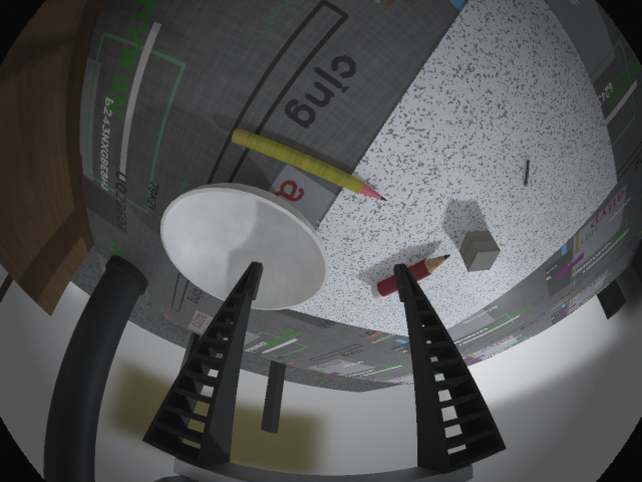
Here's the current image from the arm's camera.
Q: Is the tool tip closer to the cube or the bowl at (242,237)? Reply in plain English.
A: It's the bowl.
Q: If the hand keeps moving straight where it points, how far until the fingertips are level with the pen at (303,162)? Roughly is fine. Reply in plain English.
A: The pen at (303,162) is 3 in ahead.
Q: What forward distance along the approach axis separates the fingertips from the bolt? Roughly is fine. Reply in plain English.
A: 3 in.
Q: Is the tool tip closer to point (342,112) or point (411,9)? Reply in plain English.
A: Point (342,112) is the closer one.
Q: How far across, left or right, is the marker at (417,271) from the jaws? Roughly is fine. Reply in plain English.
A: 4 in right, approximately.
Q: How far is point (128,141) from the end of the gripper fingers? Roughly is fine. Reply in plain English.
A: It's 8 in.
